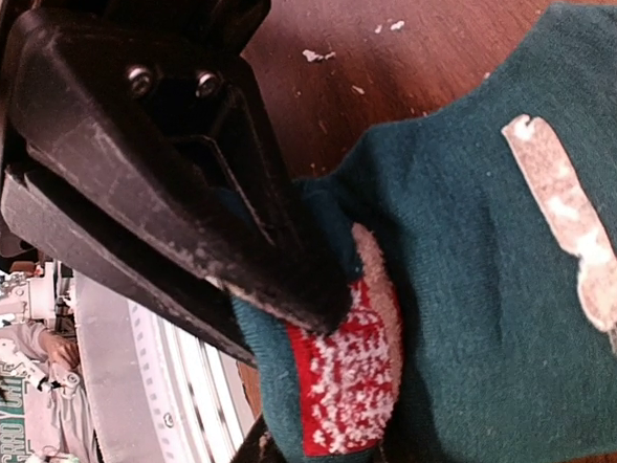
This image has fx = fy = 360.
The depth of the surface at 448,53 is 81 millimetres.
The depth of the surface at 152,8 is 73 millimetres.
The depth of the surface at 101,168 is 54 millimetres.
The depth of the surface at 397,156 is 80 millimetres.
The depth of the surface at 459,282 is 68 millimetres.
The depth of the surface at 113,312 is 298 millimetres.
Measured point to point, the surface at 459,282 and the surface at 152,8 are 98 millimetres apart.
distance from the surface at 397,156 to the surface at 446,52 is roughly 34 millimetres
